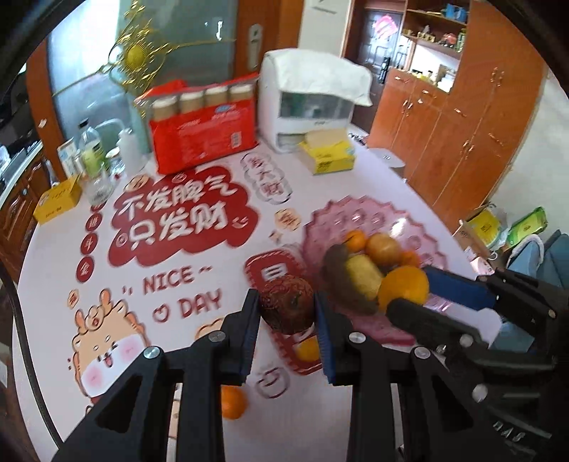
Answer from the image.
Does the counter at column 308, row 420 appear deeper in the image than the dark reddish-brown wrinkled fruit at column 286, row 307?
yes
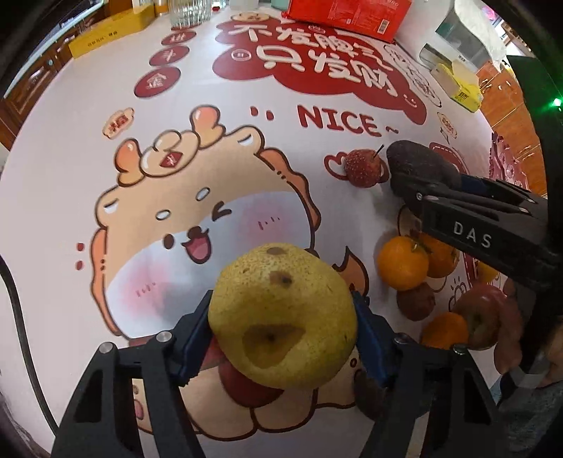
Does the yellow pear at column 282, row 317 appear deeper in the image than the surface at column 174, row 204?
no
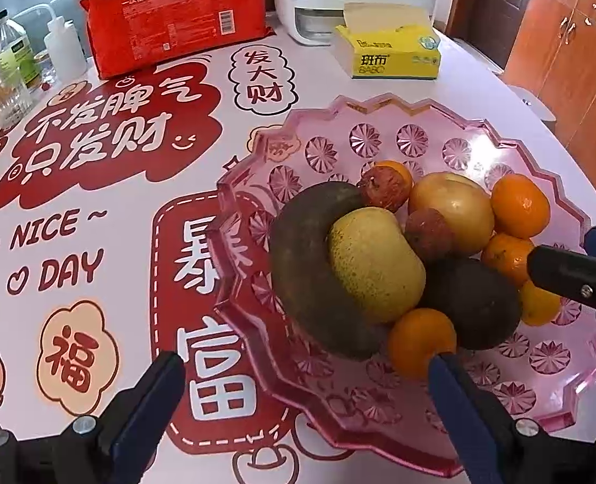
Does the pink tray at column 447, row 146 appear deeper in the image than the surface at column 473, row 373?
yes
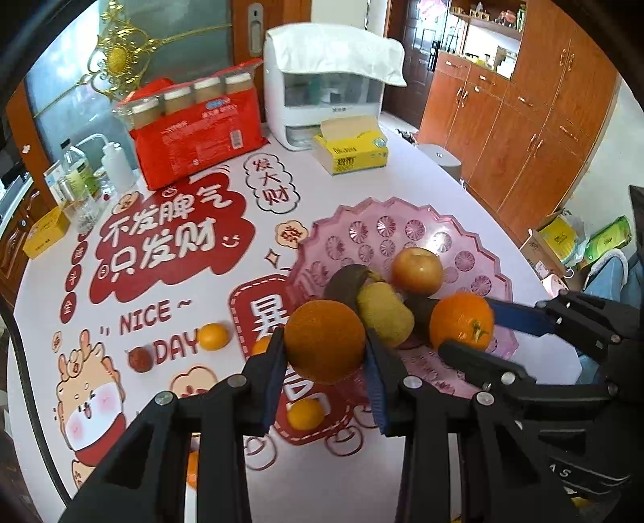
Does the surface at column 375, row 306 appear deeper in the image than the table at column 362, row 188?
no
